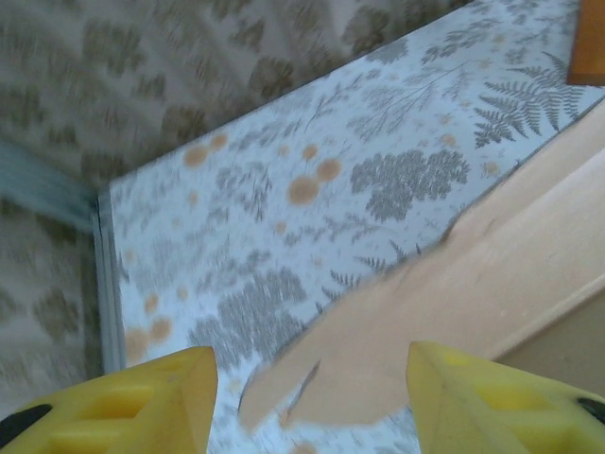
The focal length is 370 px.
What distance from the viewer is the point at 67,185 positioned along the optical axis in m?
0.545

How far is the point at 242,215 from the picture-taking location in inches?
18.47

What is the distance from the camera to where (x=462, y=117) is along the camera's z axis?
0.426m

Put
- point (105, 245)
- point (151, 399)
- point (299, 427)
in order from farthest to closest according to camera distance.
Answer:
point (105, 245) → point (299, 427) → point (151, 399)

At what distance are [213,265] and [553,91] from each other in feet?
1.442

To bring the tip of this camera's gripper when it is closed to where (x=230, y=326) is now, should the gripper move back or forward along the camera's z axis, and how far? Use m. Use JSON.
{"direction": "forward", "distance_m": 0.325}

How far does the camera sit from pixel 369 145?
450 millimetres

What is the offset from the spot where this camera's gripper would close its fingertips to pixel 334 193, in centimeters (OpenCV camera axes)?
(3.2, -7.5, 34.7)

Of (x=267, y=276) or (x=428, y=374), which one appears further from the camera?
(x=267, y=276)

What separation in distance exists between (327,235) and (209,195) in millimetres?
179

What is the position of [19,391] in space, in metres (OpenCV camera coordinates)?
(-0.309, 0.176, 0.394)

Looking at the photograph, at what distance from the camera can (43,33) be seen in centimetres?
37.6

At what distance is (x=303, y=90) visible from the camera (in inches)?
20.23

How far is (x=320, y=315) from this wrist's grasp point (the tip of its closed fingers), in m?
0.305

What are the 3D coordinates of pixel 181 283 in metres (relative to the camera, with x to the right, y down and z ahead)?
(-0.156, 0.070, 0.460)

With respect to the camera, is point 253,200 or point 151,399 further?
point 253,200

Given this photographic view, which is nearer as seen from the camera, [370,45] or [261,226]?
[261,226]

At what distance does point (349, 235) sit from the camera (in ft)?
1.364

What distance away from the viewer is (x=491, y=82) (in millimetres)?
431

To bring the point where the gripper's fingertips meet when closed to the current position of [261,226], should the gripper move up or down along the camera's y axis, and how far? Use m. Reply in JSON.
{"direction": "up", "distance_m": 0.036}

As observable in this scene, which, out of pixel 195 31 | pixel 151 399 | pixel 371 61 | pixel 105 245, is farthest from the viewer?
pixel 105 245

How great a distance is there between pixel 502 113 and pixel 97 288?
60.1 cm

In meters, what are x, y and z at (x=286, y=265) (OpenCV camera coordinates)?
(-0.022, 0.043, 0.425)

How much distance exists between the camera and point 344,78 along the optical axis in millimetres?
500

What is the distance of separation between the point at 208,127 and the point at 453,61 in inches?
13.73

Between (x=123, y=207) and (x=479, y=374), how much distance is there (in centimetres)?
55.8

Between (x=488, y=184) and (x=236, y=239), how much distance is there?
0.294 m
